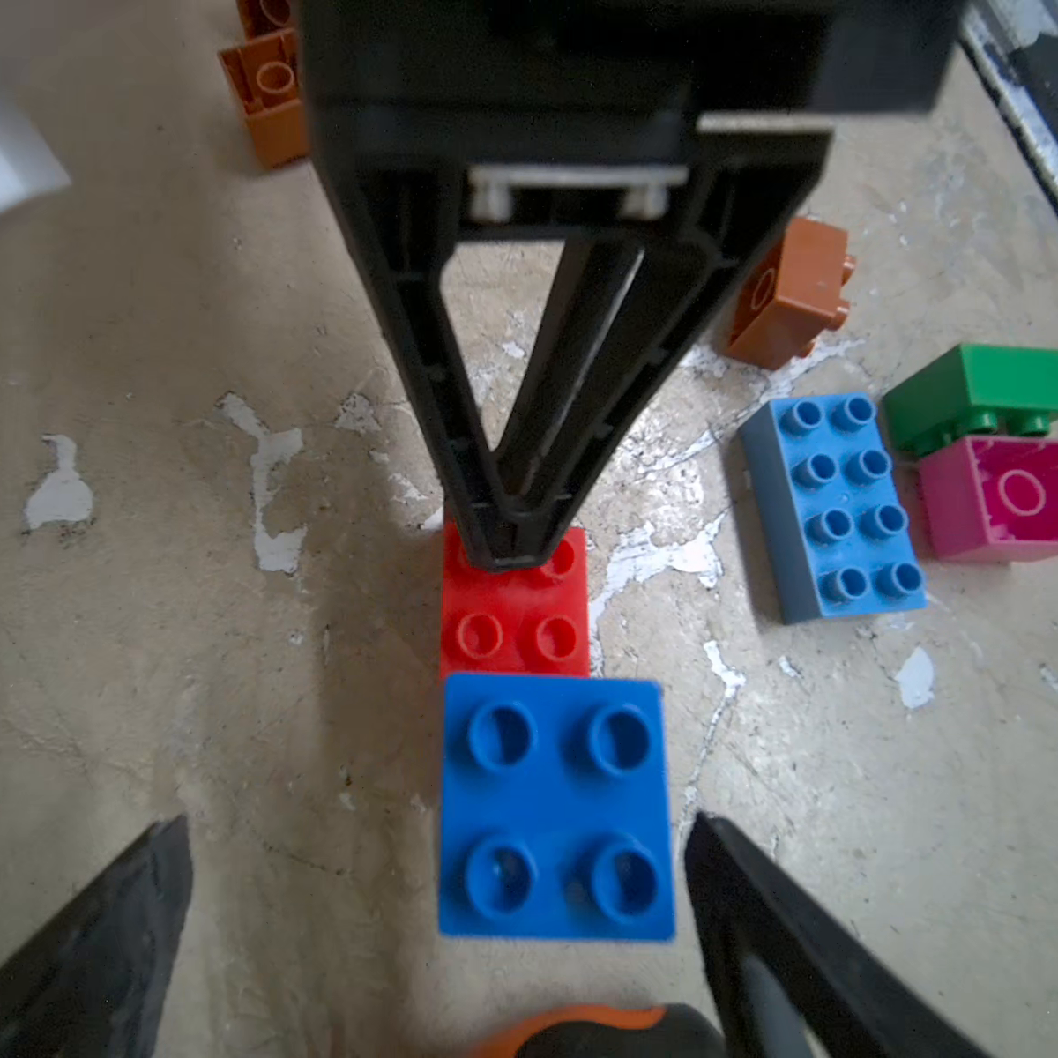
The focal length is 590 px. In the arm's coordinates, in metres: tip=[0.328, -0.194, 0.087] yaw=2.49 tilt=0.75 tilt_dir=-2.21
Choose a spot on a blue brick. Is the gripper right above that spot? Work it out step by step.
Blue brick: at (555, 799)
Spot straight below the gripper: (447, 854)
Gap right in the image ≈ 0.016 m
Gap up in the image ≈ 0.009 m
Image right, in the arm's axes = (cos(yaw), sin(yaw)) = (cos(2.49), sin(2.49)) = (-0.795, 0.606)
Image up, in the arm's axes = (-sin(yaw), cos(yaw)) = (-0.606, -0.795)
Move = gap right · image right + gap up · image up = 0.016 · (-0.795, 0.606) + 0.009 · (-0.606, -0.795) = (-0.018, 0.003) m
Goal = tip + move = (0.328, -0.194) + (-0.018, 0.003) = (0.310, -0.191) m
Length of the move = √((-0.018)² + 0.003²) = 0.018 m
Lined up (within 0.02 m)? 0.018 < 0.02, so yes
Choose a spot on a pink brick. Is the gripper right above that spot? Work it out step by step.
Pink brick: at (1002, 501)
Spot straight below the gripper: (447, 854)
Gap right in the image ≈ 0.163 m
Gap up in the image ≈ 0.074 m
Image right, in the arm's axes = (cos(yaw), sin(yaw)) = (cos(2.49), sin(2.49)) = (-0.795, 0.606)
Image up, in the arm's axes = (-sin(yaw), cos(yaw)) = (-0.606, -0.795)
Move = gap right · image right + gap up · image up = 0.163 · (-0.795, 0.606) + 0.074 · (-0.606, -0.795) = (-0.174, 0.040) m
Goal = tip + move = (0.328, -0.194) + (-0.174, 0.040) = (0.154, -0.154) m
Length of the move = √((-0.174)² + 0.040²) = 0.179 m
Lined up (within 0.02 m)? 0.179 ≥ 0.02, so no
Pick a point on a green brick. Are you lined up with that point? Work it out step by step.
Green brick: at (985, 387)
Spot straight below the gripper: (447, 854)
Gap right in the image ≈ 0.157 m
Gap up in the image ≈ 0.104 m
Image right, in the arm's axes = (cos(yaw), sin(yaw)) = (cos(2.49), sin(2.49)) = (-0.795, 0.606)
Image up, in the arm's axes = (-sin(yaw), cos(yaw)) = (-0.606, -0.795)
Move = gap right · image right + gap up · image up = 0.157 · (-0.795, 0.606) + 0.104 · (-0.606, -0.795) = (-0.188, 0.012) m
Goal = tip + move = (0.328, -0.194) + (-0.188, 0.012) = (0.140, -0.182) m
Length of the move = √((-0.188)² + 0.012²) = 0.188 m
Lined up (within 0.02 m)? 0.188 ≥ 0.02, so no
